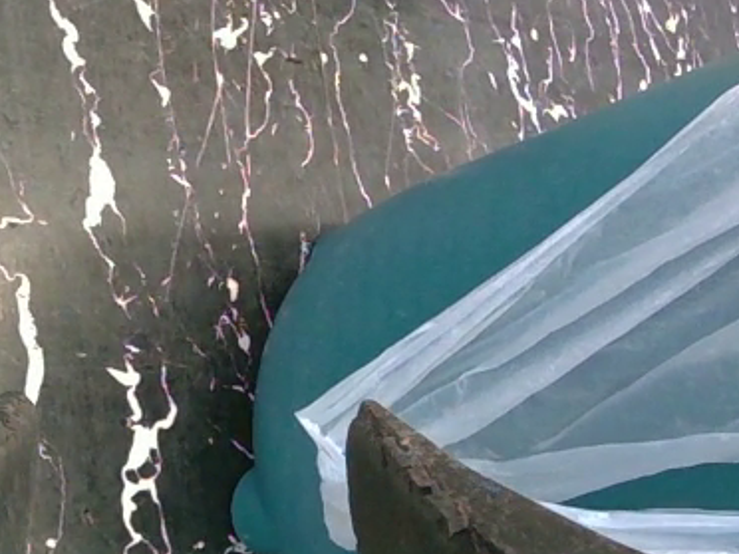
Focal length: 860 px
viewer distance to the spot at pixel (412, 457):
11.4 cm
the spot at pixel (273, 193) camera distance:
37.1 cm
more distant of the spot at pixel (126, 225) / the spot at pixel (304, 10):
the spot at pixel (304, 10)
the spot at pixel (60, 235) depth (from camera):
29.5 cm
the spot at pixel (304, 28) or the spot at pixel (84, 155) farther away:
the spot at pixel (304, 28)
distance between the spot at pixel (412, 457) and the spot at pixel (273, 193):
26.8 cm
